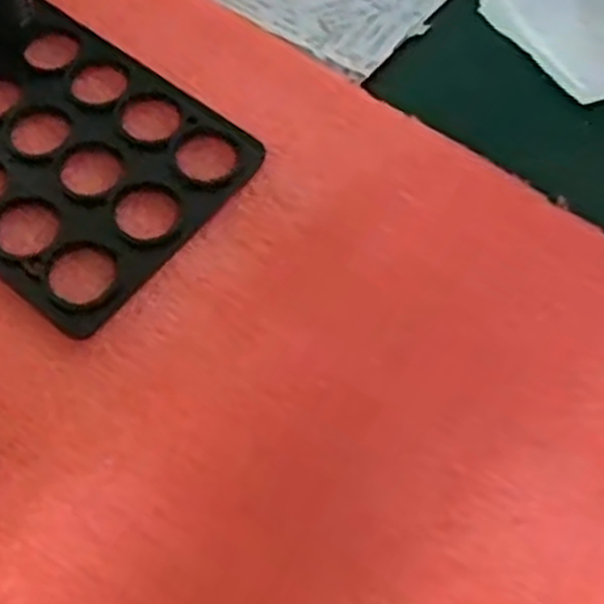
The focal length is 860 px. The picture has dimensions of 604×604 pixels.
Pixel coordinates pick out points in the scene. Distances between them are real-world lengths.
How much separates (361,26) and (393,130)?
0.062 m

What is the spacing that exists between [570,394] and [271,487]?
95mm

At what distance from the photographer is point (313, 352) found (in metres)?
0.286

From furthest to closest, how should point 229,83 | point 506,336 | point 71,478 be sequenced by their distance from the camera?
point 229,83
point 506,336
point 71,478

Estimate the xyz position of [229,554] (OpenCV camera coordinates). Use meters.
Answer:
(-0.022, 0.069, 0.256)

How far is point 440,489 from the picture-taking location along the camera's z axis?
27.0 centimetres

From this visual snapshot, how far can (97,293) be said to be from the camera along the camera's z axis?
0.284m

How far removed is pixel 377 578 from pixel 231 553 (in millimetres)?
40

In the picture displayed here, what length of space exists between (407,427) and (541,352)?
50mm

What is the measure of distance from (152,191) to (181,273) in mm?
34

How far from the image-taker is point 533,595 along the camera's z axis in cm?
25.8

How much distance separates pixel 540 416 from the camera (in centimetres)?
28.2

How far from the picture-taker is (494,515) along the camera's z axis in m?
0.267

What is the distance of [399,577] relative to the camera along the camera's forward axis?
0.846 ft

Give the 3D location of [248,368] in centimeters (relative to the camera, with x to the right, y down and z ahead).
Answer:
(-1.8, 2.0, 28.1)

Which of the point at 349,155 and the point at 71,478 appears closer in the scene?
the point at 71,478

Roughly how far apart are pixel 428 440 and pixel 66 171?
150 mm

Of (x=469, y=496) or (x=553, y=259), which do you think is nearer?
(x=469, y=496)

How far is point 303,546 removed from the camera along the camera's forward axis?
259 mm

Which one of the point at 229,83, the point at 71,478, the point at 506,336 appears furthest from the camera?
the point at 229,83

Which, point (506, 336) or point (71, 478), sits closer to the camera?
point (71, 478)

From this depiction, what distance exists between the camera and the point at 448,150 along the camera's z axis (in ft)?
1.068

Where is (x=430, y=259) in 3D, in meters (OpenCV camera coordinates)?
(0.042, -0.016, 0.305)
